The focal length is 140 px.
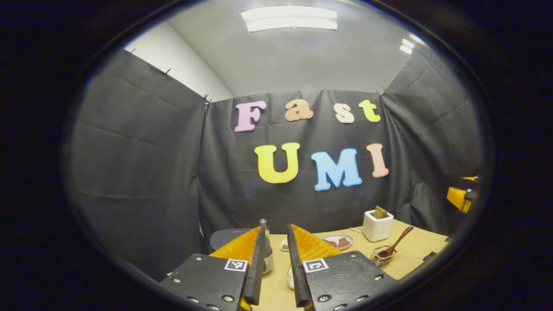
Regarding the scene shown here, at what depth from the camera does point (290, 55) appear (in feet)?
6.597

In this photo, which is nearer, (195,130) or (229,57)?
(195,130)

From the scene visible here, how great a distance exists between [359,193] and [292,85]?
2943 millimetres

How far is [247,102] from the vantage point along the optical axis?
53.76 inches

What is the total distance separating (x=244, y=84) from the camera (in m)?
2.941

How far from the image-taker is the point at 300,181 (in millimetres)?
1005

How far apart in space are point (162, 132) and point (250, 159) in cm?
79.2

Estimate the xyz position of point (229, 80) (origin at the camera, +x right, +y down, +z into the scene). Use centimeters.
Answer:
(-115.5, -212.7, 280.1)

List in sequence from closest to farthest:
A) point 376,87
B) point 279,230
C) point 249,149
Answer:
1. point 279,230
2. point 249,149
3. point 376,87

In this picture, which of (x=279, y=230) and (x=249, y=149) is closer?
(x=279, y=230)

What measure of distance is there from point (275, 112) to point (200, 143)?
81.8 cm

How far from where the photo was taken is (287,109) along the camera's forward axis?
1.241 metres

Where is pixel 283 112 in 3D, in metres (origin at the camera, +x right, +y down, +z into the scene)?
(0.065, -0.467, 1.238)

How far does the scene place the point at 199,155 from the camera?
46.33 inches

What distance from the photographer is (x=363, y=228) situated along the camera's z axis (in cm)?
65.6

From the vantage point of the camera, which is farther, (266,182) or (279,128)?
(279,128)

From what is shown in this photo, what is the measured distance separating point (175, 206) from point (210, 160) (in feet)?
1.844

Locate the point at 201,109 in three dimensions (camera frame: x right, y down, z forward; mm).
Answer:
(-852, -609, 1336)

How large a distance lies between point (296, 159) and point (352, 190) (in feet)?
1.752

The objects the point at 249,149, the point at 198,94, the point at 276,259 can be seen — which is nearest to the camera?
the point at 276,259

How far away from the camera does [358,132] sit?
1036 millimetres

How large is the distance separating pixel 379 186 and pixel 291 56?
2.832 m

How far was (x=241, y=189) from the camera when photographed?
40.81 inches
